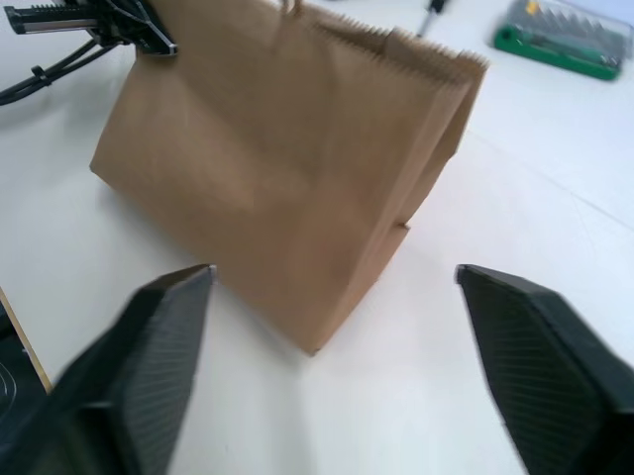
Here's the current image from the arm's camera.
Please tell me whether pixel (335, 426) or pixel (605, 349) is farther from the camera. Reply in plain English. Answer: Pixel (335, 426) is farther.
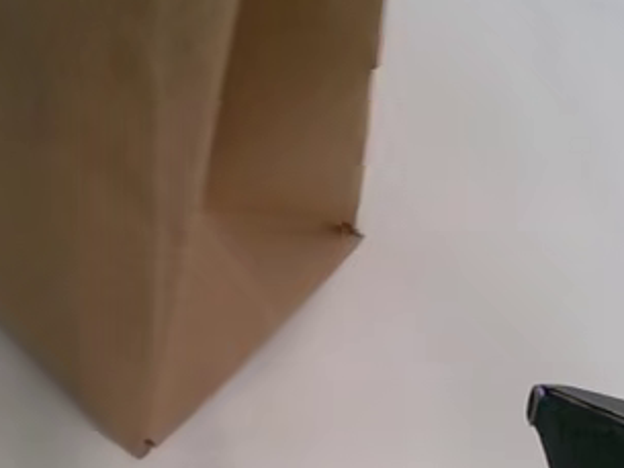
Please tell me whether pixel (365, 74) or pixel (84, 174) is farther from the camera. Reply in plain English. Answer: Pixel (365, 74) is farther.
